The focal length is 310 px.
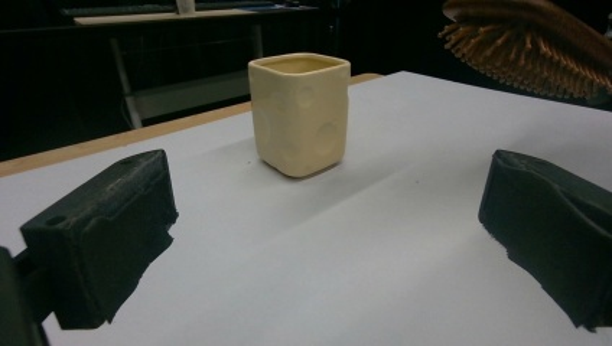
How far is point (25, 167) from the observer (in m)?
0.373

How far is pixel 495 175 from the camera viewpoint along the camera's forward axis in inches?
3.13

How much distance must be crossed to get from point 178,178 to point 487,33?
309 millimetres

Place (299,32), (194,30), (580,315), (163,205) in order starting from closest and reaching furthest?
(580,315)
(163,205)
(194,30)
(299,32)

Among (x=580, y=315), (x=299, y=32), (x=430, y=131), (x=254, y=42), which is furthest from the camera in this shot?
(x=299, y=32)

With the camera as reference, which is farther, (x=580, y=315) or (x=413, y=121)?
(x=413, y=121)

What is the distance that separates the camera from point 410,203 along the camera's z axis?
11.55 inches

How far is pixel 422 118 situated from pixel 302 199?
0.901 ft

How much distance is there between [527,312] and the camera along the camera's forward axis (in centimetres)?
19.6

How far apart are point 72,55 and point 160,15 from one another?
456mm

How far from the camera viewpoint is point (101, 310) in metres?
0.063

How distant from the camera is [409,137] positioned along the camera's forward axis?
16.54 inches

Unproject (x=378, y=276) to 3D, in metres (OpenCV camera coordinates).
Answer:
(0.052, 0.073, 0.222)

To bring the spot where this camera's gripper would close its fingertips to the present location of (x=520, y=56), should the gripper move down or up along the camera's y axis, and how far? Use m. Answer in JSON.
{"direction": "up", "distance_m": 0.081}

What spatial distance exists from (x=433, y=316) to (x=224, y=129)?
0.359 m

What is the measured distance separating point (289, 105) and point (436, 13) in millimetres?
1268

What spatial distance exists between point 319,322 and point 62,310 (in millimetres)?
155

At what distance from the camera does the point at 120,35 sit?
944 millimetres

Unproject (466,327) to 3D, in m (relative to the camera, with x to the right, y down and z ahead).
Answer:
(0.097, 0.093, 0.187)

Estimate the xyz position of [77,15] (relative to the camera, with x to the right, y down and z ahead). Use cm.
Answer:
(-85.2, -59.0, 115.7)

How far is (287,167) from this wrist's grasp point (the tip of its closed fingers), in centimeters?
21.3

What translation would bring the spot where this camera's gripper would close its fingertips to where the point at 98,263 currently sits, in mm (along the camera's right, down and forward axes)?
(-46, 23, -46)

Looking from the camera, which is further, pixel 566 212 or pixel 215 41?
pixel 215 41

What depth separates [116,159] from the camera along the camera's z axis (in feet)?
1.226

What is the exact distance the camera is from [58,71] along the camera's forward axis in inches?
49.93

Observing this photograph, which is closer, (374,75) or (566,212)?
(566,212)

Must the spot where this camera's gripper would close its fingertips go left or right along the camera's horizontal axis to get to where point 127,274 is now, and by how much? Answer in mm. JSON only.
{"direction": "left", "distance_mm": 45}
